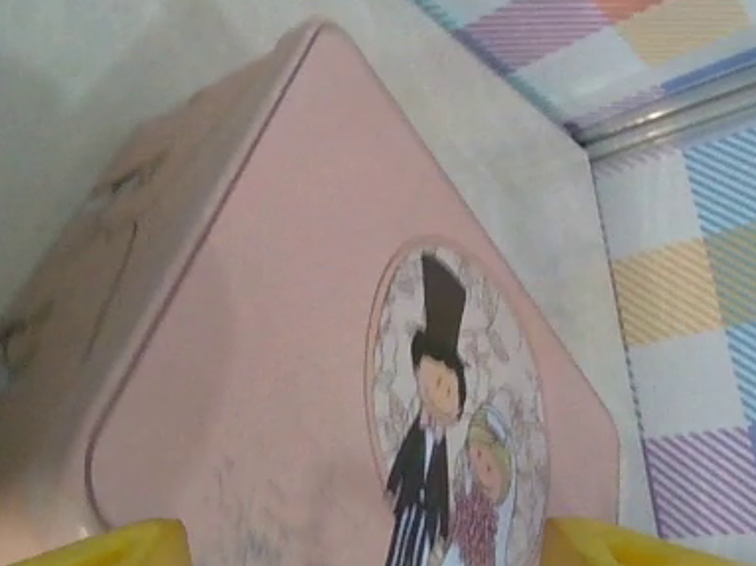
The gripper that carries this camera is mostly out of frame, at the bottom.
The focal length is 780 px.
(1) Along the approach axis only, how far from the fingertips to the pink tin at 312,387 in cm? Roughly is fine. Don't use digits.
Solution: Nine centimetres
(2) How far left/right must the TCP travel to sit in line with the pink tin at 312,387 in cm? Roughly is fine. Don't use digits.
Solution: Left: one centimetre
